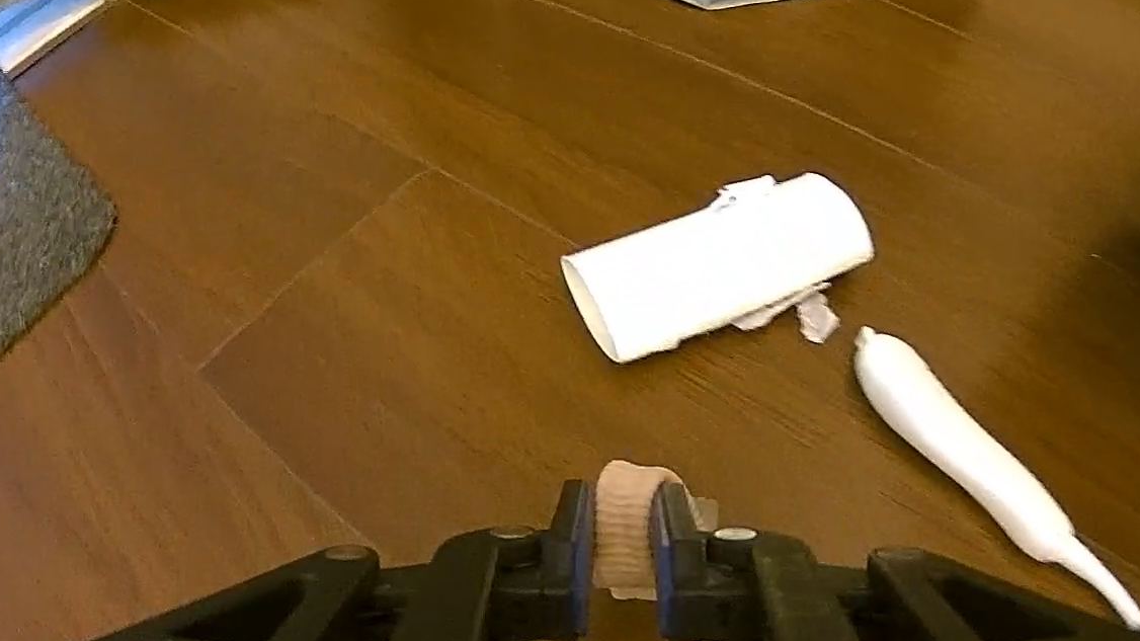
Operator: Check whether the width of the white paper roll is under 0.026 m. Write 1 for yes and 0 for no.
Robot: 0
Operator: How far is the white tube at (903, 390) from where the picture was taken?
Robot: approx. 0.250 m
